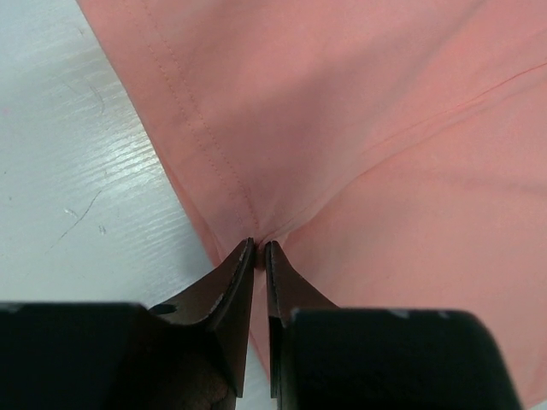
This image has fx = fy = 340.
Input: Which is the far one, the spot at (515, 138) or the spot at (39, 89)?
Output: the spot at (515, 138)
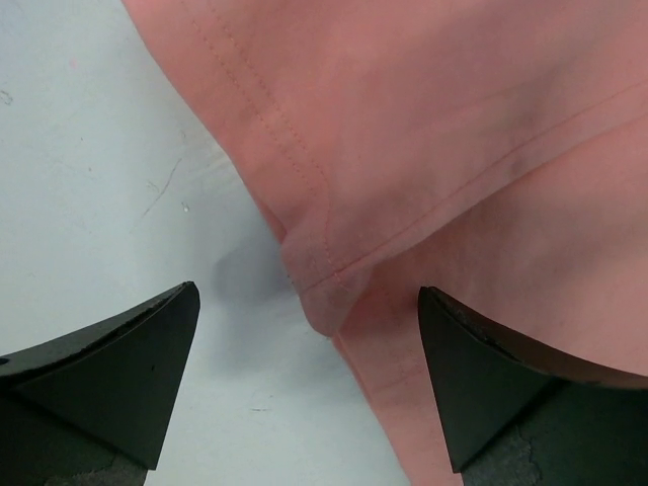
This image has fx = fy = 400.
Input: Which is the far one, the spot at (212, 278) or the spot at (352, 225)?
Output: the spot at (212, 278)
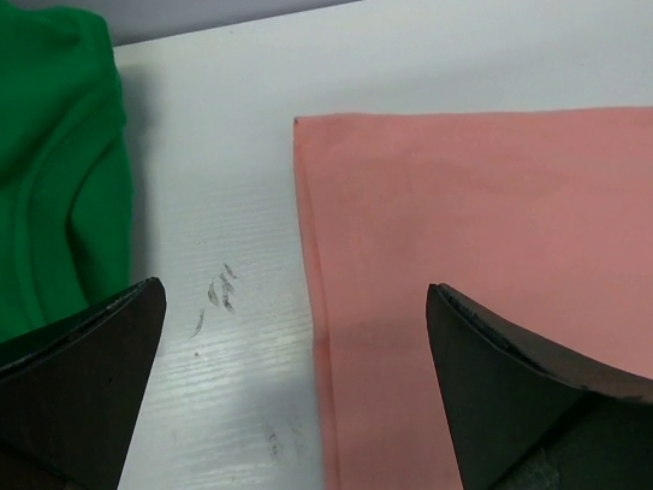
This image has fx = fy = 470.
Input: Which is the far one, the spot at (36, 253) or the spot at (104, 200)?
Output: the spot at (104, 200)
